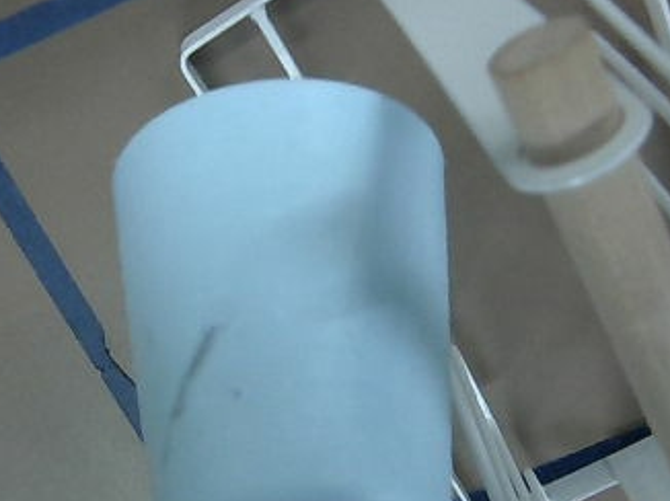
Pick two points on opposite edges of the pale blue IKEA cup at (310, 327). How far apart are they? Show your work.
True size ~ 5.7 cm
Edges: (132, 335), (446, 322)
Size in pixels = sqrt((446 - 132)**2 + (335 - 322)**2) = 314 px
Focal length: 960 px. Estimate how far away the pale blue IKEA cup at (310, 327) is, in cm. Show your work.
Depth = focal length * true size / size in pixels = 960 * 5.7 / 314 = 17.4 cm
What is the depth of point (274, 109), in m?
0.17
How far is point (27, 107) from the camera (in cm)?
29.4
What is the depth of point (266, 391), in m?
0.16
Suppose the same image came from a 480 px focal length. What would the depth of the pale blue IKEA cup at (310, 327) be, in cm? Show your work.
Depth = focal length * true size / size in pixels = 480 * 5.7 / 314 = 8.7 cm
